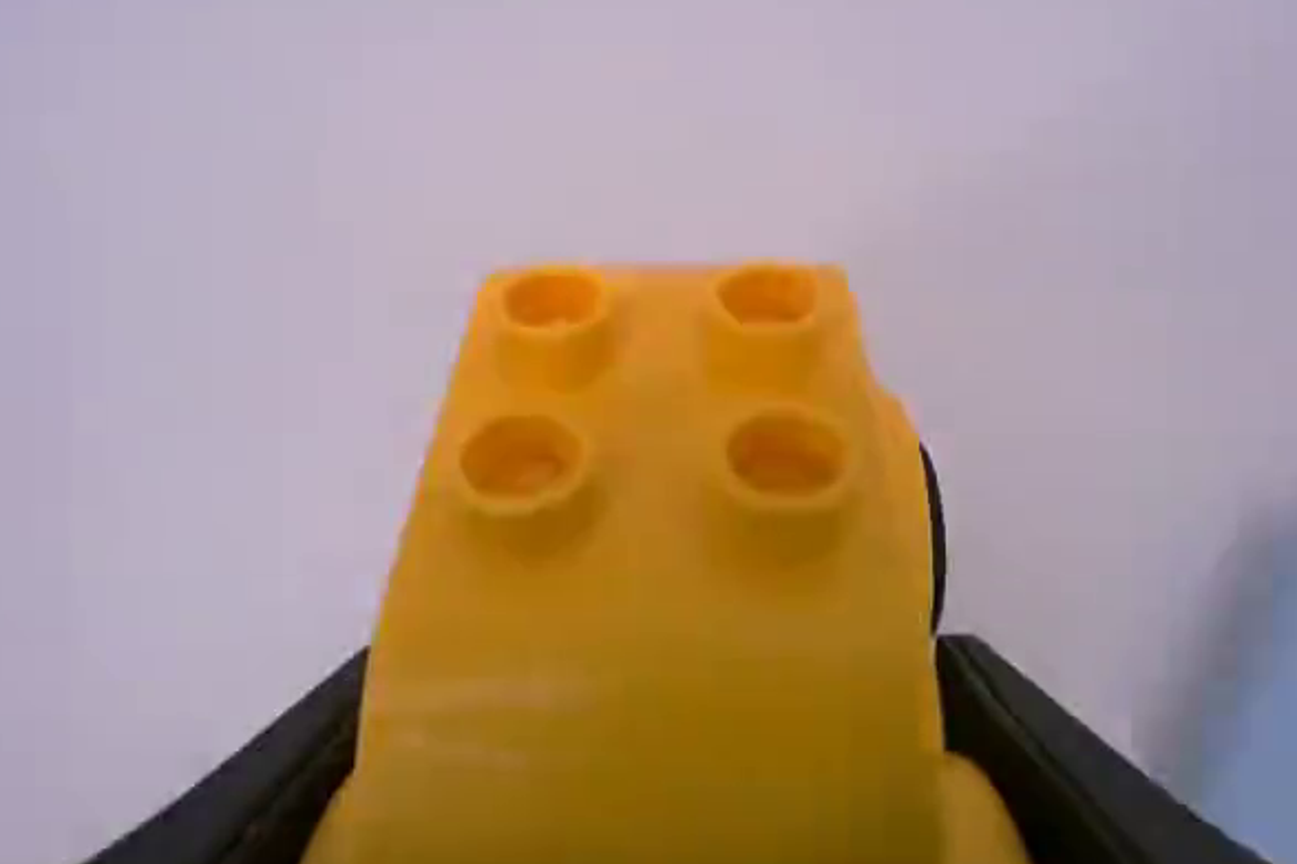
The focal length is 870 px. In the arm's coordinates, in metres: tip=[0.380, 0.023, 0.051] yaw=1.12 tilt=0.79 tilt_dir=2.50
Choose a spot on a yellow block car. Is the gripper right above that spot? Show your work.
Yellow block car: at (652, 586)
Spot straight below the gripper: (680, 690)
Gap right in the picture ~ -0.008 m
Gap up in the picture ~ 0.008 m
Picture right, in the arm's axes = (cos(yaw), sin(yaw)) = (cos(1.12), sin(1.12)) = (0.436, 0.900)
Picture up, in the arm's axes = (-sin(yaw), cos(yaw)) = (-0.900, 0.436)
Move = gap right * picture right + gap up * picture up = -0.008 * (0.436, 0.900) + 0.008 * (-0.900, 0.436) = (-0.011, -0.004) m
New position = tip + move = (0.380, 0.023) + (-0.011, -0.004) = (0.369, 0.019) m
Distance to move = sqrt((-0.011)**2 + (-0.004)**2) = 0.012 m
Lined up (within 0.02 m)? 0.012 < 0.02, so yes
